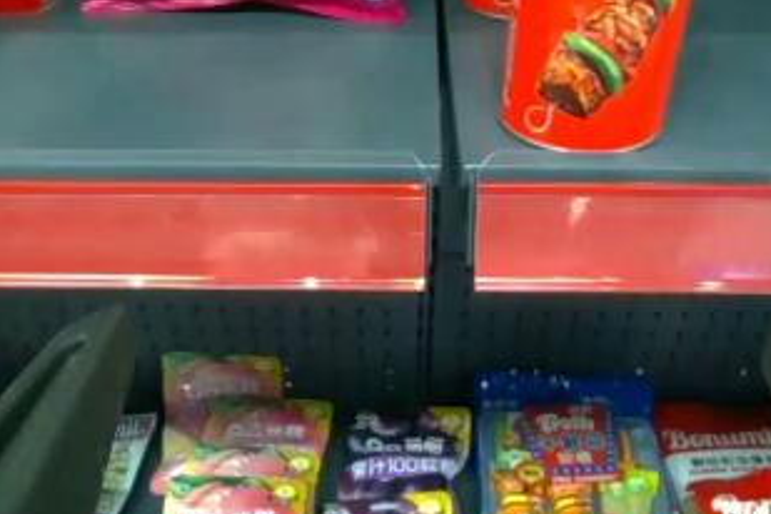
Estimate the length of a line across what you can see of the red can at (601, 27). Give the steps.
Physical size ≈ 6.2 cm
Endpoints: (512, 16), (682, 37)
Size in the image = √((682 - 512)² + (37 - 16)²) = 171 px
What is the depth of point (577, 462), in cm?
67.7
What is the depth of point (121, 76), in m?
0.37
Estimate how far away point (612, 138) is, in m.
0.30
